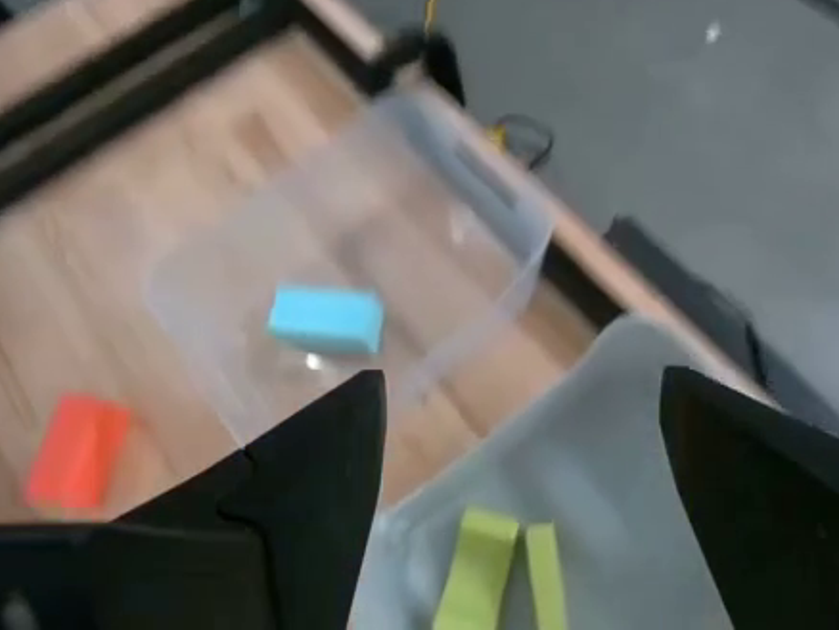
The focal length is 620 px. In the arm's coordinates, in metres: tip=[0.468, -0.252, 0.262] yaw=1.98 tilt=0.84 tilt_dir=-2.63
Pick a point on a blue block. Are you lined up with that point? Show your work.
Blue block: at (322, 316)
Going straight down, the gripper lands at: (542, 533)
Error right in the image ≈ -0.124 m
Error up in the image ≈ 0.120 m
Image right, in the arm's axes = (cos(yaw), sin(yaw)) = (cos(1.98), sin(1.98)) = (-0.398, 0.917)
Image up, in the arm's axes = (-sin(yaw), cos(yaw)) = (-0.917, -0.398)
Move = error right × image right + error up × image up = -0.124 × (-0.398, 0.917) + 0.120 × (-0.917, -0.398) = (-0.061, -0.161) m
Goal = tip + move = (0.468, -0.252) + (-0.061, -0.161) = (0.407, -0.413) m
Distance to move = √((-0.061)² + (-0.161)²) = 0.172 m
Lined up (within 0.02 m)? 0.172 ≥ 0.02, so no
